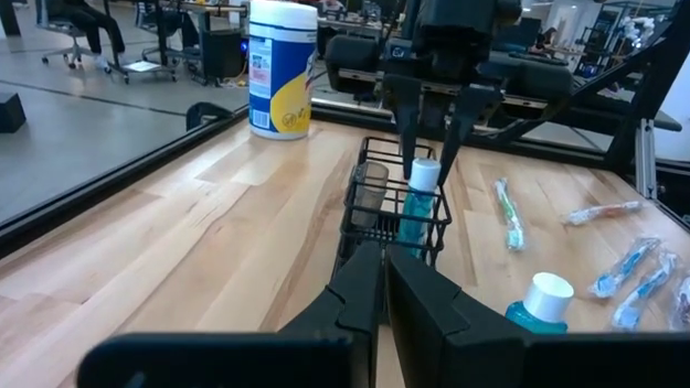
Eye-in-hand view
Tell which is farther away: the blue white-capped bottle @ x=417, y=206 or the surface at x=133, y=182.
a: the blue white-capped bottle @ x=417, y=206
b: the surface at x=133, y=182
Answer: b
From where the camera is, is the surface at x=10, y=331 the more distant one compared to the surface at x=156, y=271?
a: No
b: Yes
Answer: a
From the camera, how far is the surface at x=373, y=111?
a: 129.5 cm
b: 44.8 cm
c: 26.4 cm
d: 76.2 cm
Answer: d
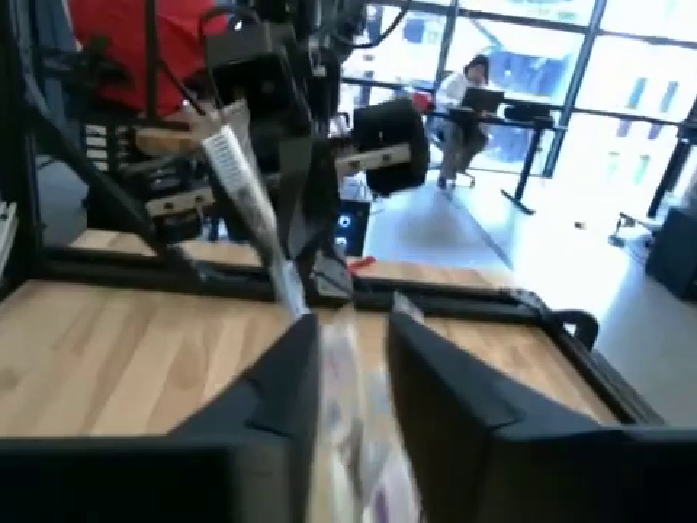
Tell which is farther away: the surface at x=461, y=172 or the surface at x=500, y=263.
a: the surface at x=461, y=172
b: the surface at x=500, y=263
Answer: a
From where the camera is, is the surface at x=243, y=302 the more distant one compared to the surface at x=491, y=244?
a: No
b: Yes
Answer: a
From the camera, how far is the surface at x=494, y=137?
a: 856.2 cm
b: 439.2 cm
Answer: b
